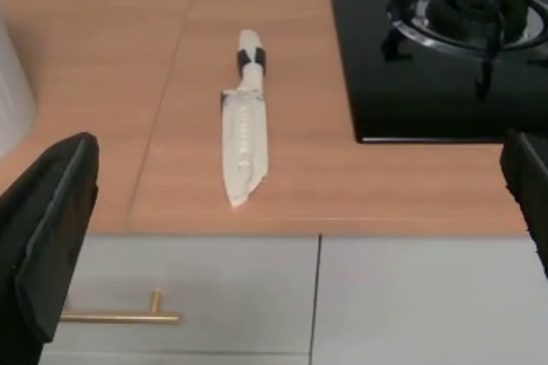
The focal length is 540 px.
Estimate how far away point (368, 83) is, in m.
0.551
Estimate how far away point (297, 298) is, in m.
0.539
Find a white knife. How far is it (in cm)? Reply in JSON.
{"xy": [245, 149], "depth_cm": 46.7}
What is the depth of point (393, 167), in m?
0.463
